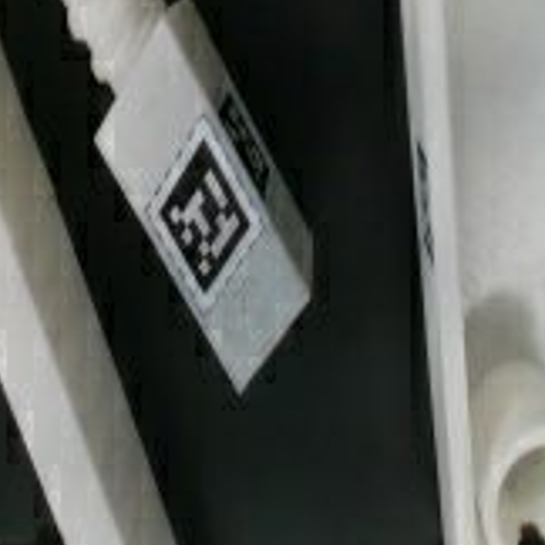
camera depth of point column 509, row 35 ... 6 inches.
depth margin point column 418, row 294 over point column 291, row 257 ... 1 inch.
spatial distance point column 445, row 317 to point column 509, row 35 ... 2 inches.
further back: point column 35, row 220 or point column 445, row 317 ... Point column 35, row 220.
